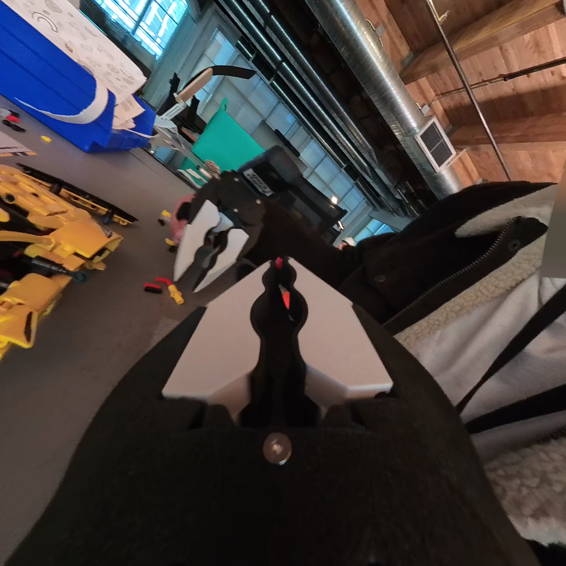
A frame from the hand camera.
Is point x=511, y=166 nearer to the camera than point x=1, y=176, or the other way round? Answer: Point x=1, y=176
I need the depth offset of point x=286, y=230 relative to point x=554, y=427, please. Answer: 25.5 cm
If I'm looking through this camera, how far away is point x=406, y=43? Answer: 326.8 cm
Tell me the distance from the viewpoint to point x=281, y=23. Answer: 412.7 cm
